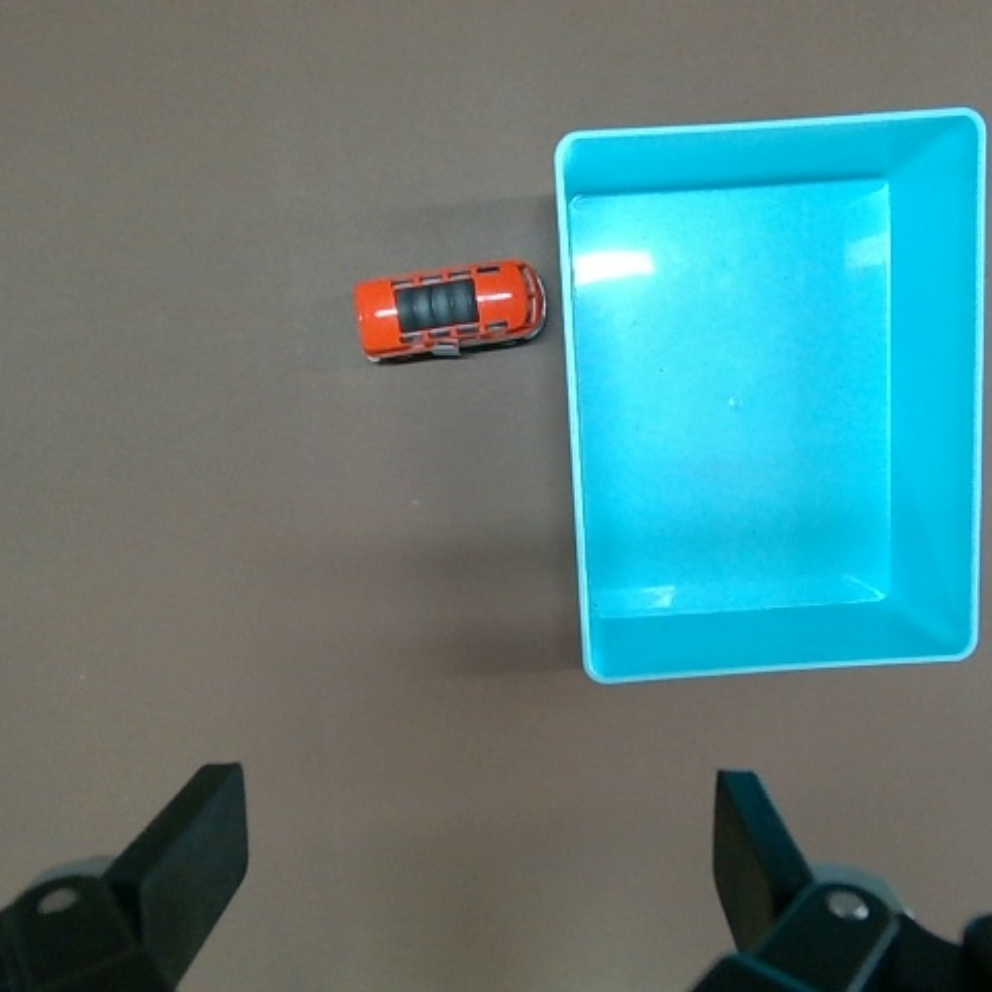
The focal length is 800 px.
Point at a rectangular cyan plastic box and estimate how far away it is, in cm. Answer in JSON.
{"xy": [771, 280], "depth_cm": 54.2}
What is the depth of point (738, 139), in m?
0.45
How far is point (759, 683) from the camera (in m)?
0.58
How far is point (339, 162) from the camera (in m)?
0.54
